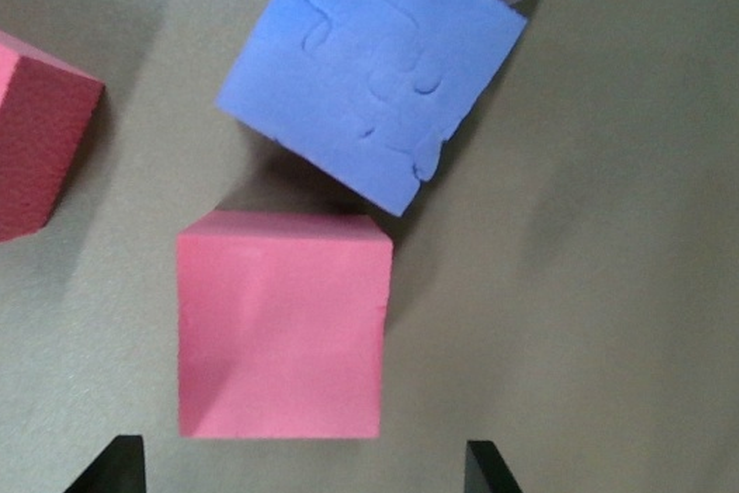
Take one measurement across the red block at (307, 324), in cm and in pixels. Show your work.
Actual size ≈ 5.8 cm
Endpoints: (179, 323), (384, 326)
Size in pixels = √((384 − 179)² + (326 − 323)²) = 205 px
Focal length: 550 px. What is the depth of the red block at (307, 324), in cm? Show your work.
Distance = focal length × actual size / size in pixels = 550 × 5.8 / 205 = 15.6 cm
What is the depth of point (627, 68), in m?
0.203
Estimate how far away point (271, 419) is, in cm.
16.0
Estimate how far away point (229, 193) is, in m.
0.201
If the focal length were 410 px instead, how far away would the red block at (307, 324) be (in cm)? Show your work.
Distance = focal length × actual size / size in pixels = 410 × 5.8 / 205 = 11.6 cm
